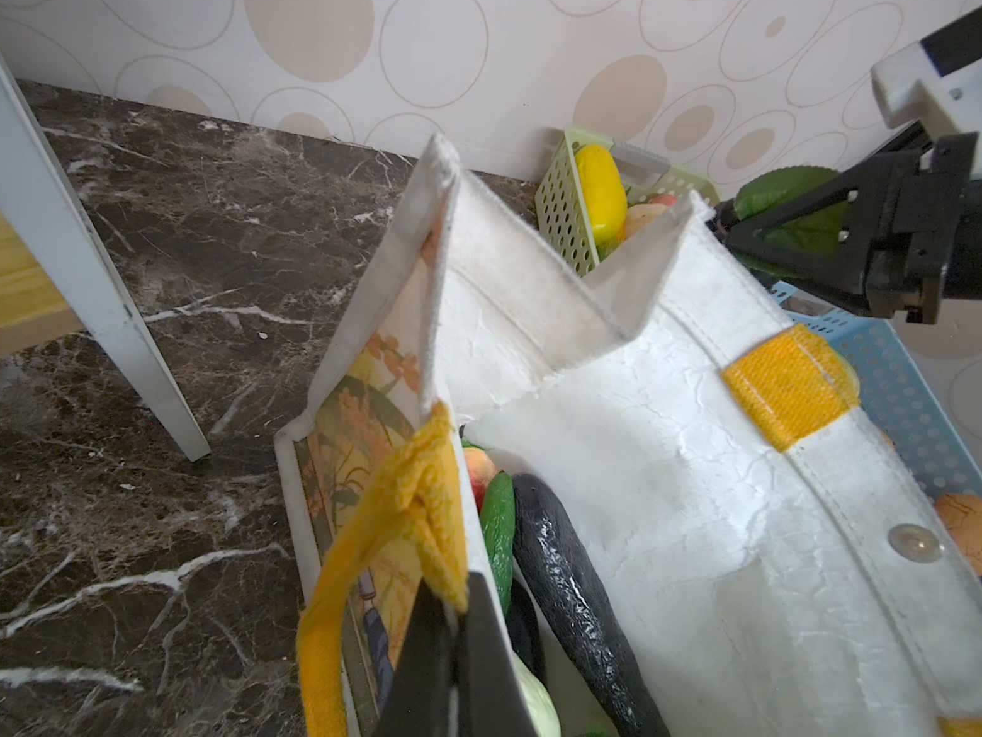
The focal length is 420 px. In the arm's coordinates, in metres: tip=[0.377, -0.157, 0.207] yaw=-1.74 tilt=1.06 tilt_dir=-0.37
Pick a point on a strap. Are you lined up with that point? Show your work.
Strap: pixel (413, 498)
Going straight down, the gripper lands at: (334, 627)
Gap right in the image: about -0.015 m, ignoring height (the point only appears right of the landing spot because of the viewpoint)
Gap up in the image: about 0.014 m
Image right, in the arm's axes = (cos(yaw), sin(yaw)) = (cos(-1.74), sin(-1.74)) = (-0.168, -0.986)
Image up, in the arm's axes = (-sin(yaw), cos(yaw)) = (0.986, -0.168)
Move = gap right * image right + gap up * image up = -0.015 * (-0.168, -0.986) + 0.014 * (0.986, -0.168) = (0.016, 0.012) m
Goal = tip + move = (0.377, -0.157) + (0.016, 0.012) = (0.393, -0.145) m
Distance to move = sqrt(0.016^2 + 0.012^2) = 0.02000 m
Lined up (within 0.02 m)? 0.02000 >= 0.02, so no
